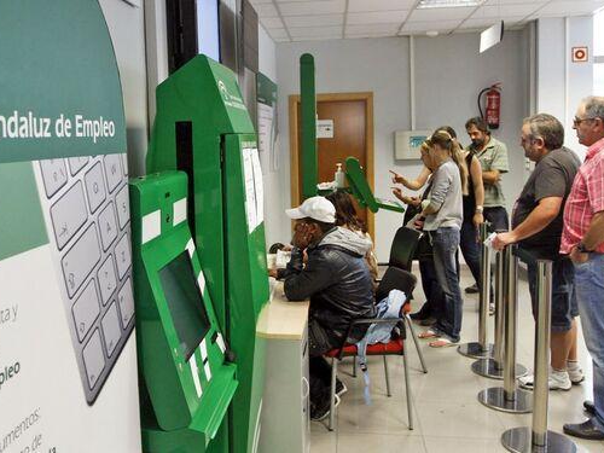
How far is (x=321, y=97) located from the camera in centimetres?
721

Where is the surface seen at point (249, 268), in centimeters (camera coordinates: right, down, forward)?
(-15, 12, 180)

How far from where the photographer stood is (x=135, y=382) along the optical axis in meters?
1.23

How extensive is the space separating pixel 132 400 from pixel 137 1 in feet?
5.02

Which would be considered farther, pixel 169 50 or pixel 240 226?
pixel 169 50

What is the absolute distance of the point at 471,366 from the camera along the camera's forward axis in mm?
3910

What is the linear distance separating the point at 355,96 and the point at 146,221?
6.14 m

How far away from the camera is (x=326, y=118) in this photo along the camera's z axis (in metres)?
7.36

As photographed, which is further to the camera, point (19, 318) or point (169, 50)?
point (169, 50)

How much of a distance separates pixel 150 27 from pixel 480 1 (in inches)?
162

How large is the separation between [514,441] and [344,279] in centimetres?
111

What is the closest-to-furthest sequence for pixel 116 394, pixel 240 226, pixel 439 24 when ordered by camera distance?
pixel 116 394
pixel 240 226
pixel 439 24

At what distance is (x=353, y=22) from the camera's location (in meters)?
6.16

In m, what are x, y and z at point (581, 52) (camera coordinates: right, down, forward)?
(2.86, -1.78, 6.26)

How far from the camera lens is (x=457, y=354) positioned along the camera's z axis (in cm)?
415

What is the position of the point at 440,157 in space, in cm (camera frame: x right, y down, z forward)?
(95, -47, 423)

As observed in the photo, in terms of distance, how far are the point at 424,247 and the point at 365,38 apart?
11.5ft

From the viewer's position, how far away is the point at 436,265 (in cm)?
426

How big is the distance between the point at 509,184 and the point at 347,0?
3089 mm

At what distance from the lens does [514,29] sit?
269 inches

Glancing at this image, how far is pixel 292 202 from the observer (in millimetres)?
7439

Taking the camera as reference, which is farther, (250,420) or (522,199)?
(522,199)

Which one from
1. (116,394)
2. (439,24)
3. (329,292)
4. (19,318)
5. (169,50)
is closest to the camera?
(19,318)
